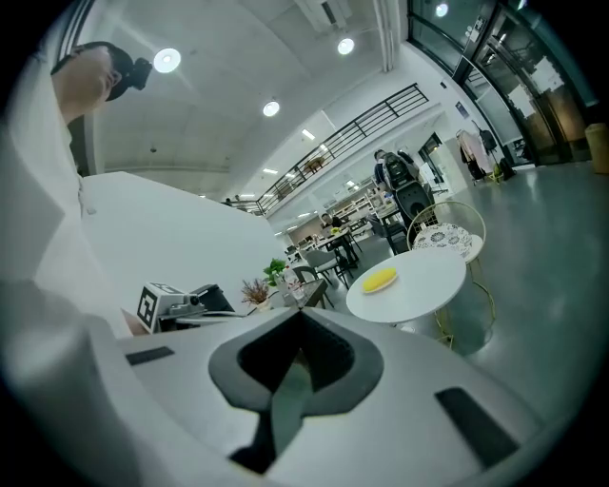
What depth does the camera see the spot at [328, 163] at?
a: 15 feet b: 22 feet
a

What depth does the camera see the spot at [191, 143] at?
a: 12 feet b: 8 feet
a

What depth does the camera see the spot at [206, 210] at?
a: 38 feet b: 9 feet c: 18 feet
b

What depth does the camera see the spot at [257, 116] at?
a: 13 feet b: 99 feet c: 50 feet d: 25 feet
a

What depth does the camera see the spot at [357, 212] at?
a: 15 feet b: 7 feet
a

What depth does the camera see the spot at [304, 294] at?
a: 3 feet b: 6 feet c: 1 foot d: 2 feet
a

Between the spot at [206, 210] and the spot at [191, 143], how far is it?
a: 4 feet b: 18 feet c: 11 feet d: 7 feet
c

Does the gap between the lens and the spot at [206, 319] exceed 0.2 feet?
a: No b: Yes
b

